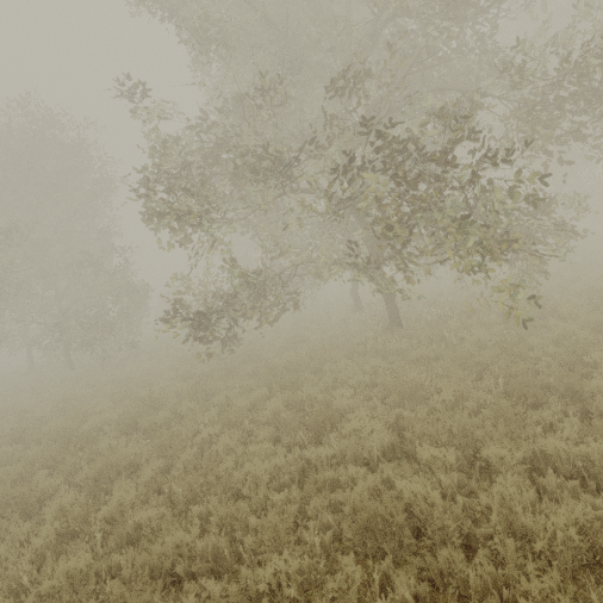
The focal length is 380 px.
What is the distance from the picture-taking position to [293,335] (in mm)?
15087

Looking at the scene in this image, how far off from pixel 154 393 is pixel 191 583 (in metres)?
8.48

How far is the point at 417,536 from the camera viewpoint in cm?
455

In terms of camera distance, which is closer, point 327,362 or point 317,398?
point 317,398

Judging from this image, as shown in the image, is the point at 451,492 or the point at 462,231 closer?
the point at 451,492

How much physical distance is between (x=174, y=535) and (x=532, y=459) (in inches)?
185

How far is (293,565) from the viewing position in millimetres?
4140

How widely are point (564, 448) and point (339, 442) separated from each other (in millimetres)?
3107

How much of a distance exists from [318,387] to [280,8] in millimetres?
13222

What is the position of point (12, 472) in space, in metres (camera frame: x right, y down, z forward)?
(-5.84, 3.43, 8.22)

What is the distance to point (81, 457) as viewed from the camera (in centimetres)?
841

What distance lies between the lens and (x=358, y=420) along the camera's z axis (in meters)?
7.09

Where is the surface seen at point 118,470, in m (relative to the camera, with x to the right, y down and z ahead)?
(-3.59, 3.30, 7.92)

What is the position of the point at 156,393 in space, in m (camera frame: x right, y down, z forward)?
(-4.19, 2.65, 11.49)

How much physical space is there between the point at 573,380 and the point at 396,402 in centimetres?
298

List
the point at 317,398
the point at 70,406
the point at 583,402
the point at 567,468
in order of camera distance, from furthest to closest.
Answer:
the point at 70,406 > the point at 317,398 > the point at 583,402 > the point at 567,468

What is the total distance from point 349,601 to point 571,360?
20.7ft

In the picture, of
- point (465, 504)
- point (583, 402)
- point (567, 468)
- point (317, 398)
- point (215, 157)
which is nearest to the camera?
point (465, 504)

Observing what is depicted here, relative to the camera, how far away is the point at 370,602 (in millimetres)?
3793

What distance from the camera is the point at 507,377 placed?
7.35 m

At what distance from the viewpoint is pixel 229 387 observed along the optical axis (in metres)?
11.1

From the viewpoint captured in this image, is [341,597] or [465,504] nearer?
[341,597]

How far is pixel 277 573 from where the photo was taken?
412 cm
